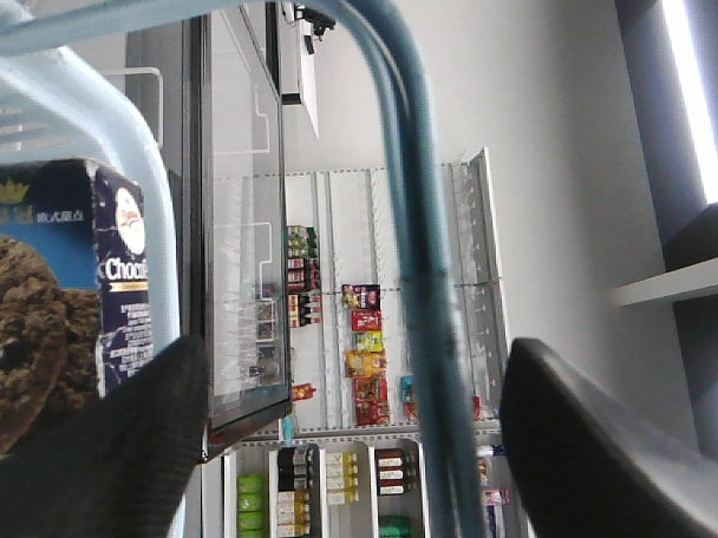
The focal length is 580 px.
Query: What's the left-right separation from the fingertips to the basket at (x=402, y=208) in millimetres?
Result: 7 to the right
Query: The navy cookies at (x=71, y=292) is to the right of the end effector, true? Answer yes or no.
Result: no
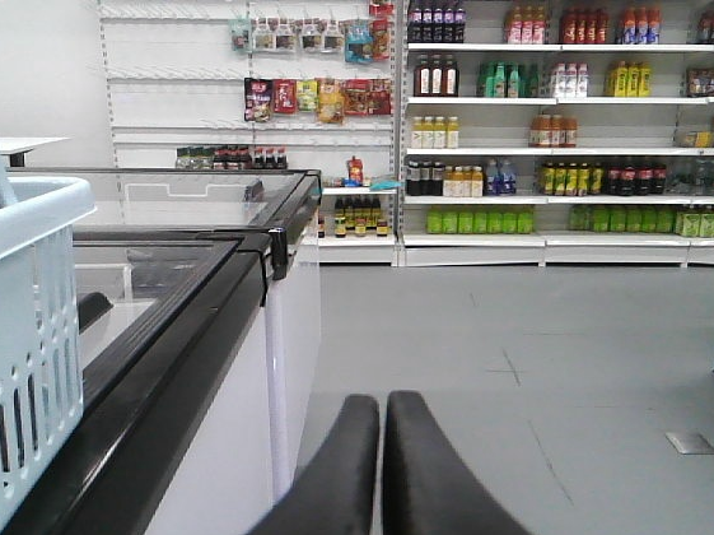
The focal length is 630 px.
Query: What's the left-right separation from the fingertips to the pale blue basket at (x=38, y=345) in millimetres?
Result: 174 to the left
